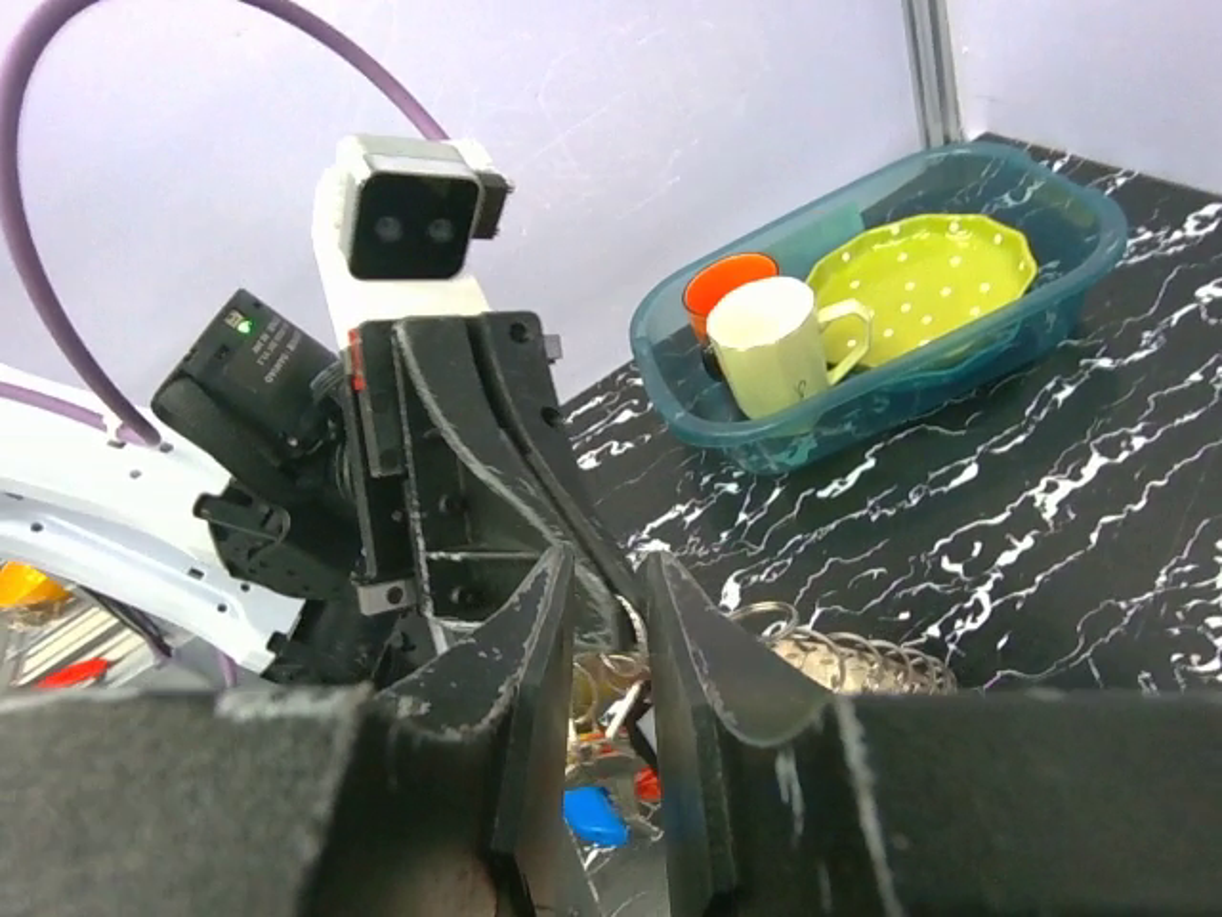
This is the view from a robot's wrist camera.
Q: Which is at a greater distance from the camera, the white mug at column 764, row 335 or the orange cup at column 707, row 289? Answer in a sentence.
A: In terms of distance to the camera, between the white mug at column 764, row 335 and the orange cup at column 707, row 289 the larger belongs to the orange cup.
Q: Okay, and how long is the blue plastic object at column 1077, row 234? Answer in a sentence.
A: In the real world, the longest dimension of the blue plastic object at column 1077, row 234 is about 36.5 cm.
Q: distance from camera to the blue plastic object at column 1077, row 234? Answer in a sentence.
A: The blue plastic object at column 1077, row 234 lies at roughly 56.2 cm from the camera.
